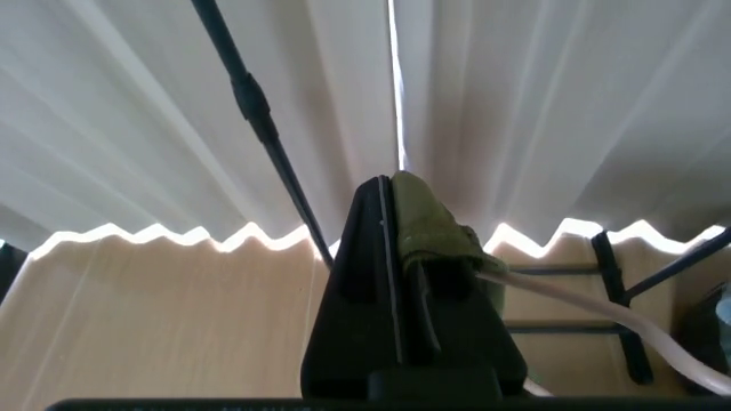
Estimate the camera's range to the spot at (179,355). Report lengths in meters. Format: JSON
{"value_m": 1.12}
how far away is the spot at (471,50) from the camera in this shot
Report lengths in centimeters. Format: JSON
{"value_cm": 58}
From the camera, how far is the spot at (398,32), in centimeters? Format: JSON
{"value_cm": 50}
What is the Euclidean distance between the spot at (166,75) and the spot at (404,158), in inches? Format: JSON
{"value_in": 18}
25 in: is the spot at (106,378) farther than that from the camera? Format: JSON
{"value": true}
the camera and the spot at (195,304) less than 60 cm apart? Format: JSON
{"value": false}
